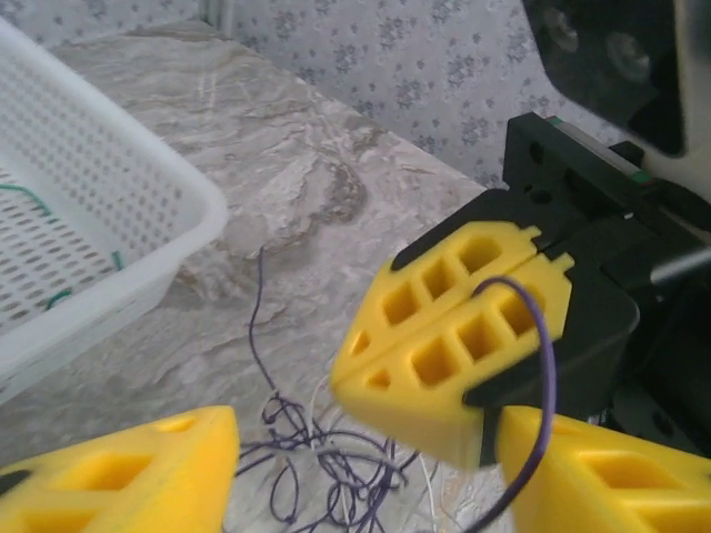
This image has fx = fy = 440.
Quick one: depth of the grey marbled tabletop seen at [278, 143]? 52.4 cm
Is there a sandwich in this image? no
